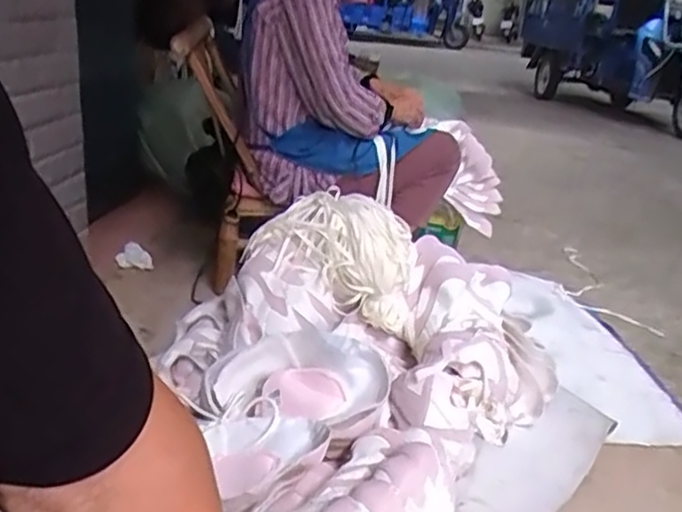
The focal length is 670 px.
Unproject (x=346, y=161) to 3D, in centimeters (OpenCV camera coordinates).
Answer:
(1.1, -20.4, 144.9)

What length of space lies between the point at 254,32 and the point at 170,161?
0.644 metres

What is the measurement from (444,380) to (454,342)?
0.255 ft

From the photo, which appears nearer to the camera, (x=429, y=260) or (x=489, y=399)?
(x=489, y=399)

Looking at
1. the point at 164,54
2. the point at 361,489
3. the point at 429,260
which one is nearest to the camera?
the point at 361,489

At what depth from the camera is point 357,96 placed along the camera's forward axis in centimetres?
135.8

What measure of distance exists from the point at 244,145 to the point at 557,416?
0.838 meters

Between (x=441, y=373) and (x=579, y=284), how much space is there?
3.361 feet

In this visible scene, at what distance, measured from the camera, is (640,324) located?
1734mm

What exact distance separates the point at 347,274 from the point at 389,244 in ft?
0.298

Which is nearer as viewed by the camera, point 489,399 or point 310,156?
point 489,399

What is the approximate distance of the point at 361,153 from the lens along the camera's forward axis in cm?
146.0

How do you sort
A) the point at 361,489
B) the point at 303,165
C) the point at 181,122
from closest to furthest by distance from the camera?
1. the point at 361,489
2. the point at 303,165
3. the point at 181,122

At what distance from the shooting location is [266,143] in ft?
4.765

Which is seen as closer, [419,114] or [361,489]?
[361,489]

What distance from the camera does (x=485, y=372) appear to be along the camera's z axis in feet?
3.517

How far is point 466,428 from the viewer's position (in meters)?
1.007

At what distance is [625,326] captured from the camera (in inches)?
68.18

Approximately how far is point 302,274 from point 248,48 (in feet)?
1.850

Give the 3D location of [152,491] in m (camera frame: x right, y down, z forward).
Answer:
(-0.077, 0.096, 0.275)

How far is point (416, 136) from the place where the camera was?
146.4cm

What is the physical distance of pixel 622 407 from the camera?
1.348 m

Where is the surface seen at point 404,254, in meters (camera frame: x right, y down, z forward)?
(0.111, -0.002, 1.176)
